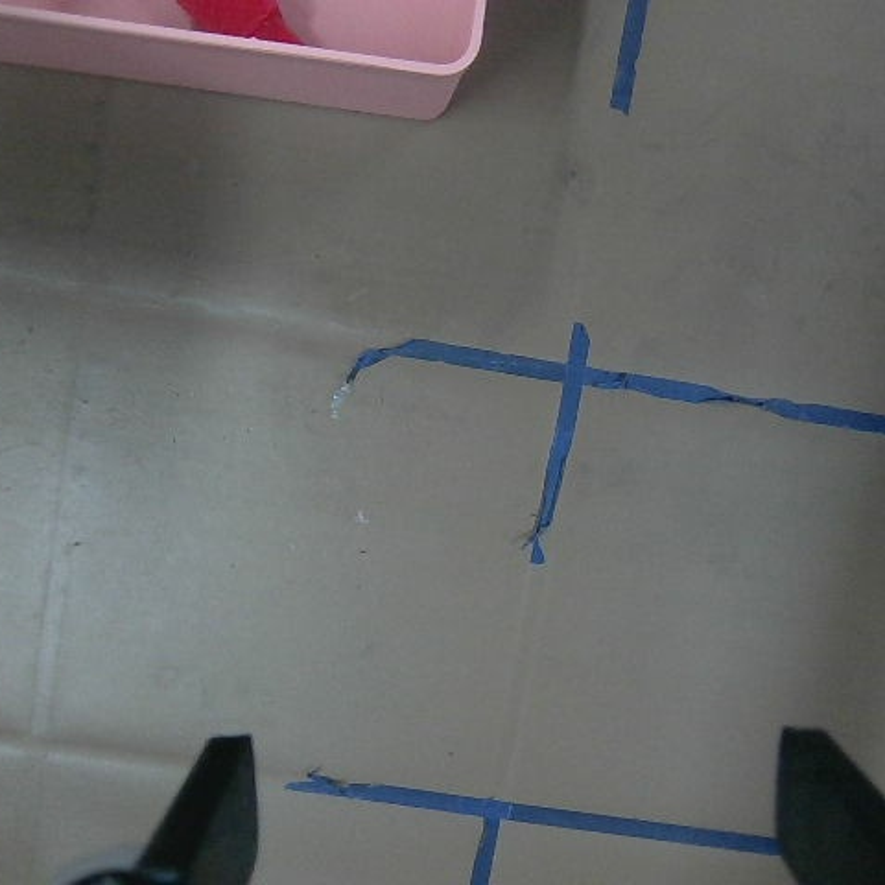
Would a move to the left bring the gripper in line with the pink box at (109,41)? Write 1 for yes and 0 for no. 1
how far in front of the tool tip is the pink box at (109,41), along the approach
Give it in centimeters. 21.4 centimeters
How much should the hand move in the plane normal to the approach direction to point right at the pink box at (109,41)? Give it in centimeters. left 15.2 centimeters / up 20.0 centimeters
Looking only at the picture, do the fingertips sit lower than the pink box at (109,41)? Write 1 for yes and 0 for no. 1
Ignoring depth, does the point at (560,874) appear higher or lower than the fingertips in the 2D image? lower
